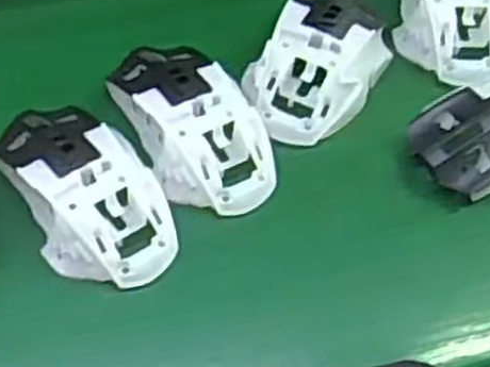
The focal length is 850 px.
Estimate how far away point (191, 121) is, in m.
0.44
